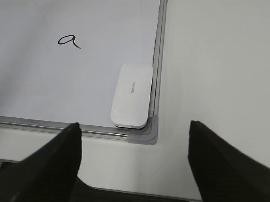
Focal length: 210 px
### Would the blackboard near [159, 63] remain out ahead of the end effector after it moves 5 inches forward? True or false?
True

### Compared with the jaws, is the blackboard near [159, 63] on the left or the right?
right

